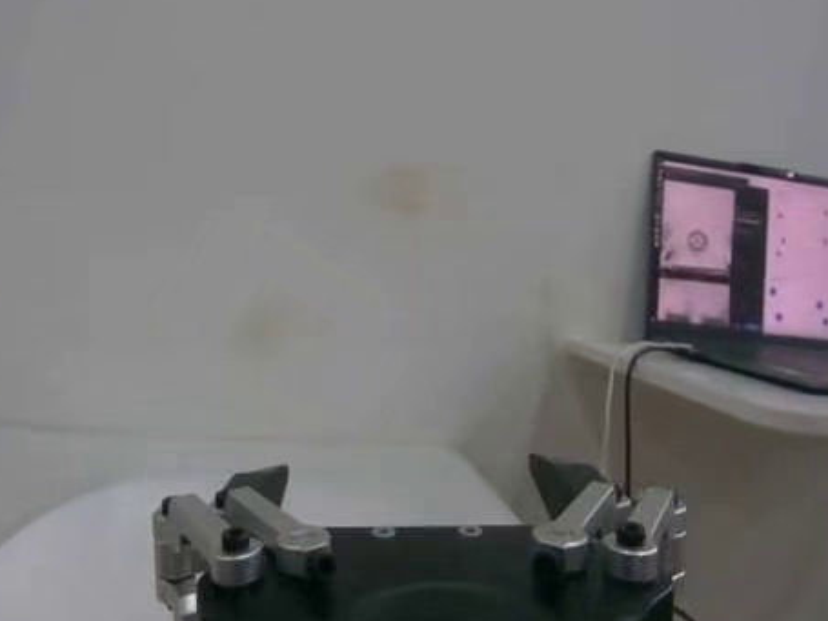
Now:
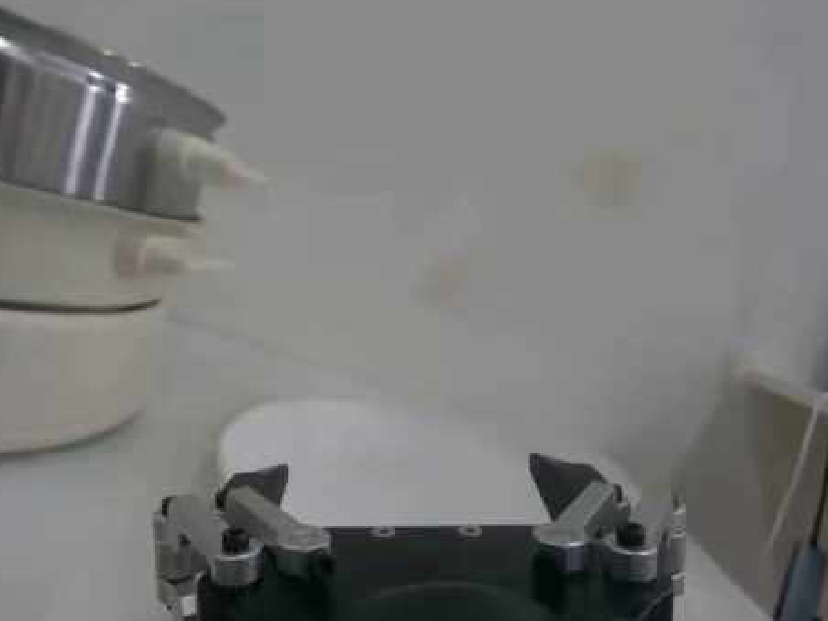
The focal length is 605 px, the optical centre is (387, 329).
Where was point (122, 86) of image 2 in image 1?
out of view
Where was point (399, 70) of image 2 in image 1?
[162, 124]
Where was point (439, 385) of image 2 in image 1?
[279, 423]
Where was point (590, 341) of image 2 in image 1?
[415, 347]
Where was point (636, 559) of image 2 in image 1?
on the gripper
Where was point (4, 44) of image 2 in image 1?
out of view
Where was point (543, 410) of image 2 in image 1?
[386, 422]
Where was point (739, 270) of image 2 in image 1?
[535, 250]
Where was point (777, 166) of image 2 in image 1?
[546, 149]
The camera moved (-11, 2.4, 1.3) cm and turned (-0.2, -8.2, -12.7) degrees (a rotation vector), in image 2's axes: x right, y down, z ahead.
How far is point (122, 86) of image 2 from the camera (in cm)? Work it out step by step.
Same point in image 1: out of view, so can't triangulate
Depth by eye: about 30.2 cm
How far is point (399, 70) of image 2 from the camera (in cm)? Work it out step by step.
Same point in image 1: (162, 124)
Lens distortion: small
Without the rotation = (162, 124) rotated by (0.2, 8.2, 12.7) degrees = (303, 95)
Shift in x = 303 - 399 = -96 px
Pixels from centre = 303 - 387 = -84 px
Depth = (focal length * move right - pixels from centre * move ahead) / shift = (605 * (-11) - (-84) * 1.3) / (-96) = (-6655 - (-109.2)) / (-96) = -6545.8 / (-96) = 68.2 cm
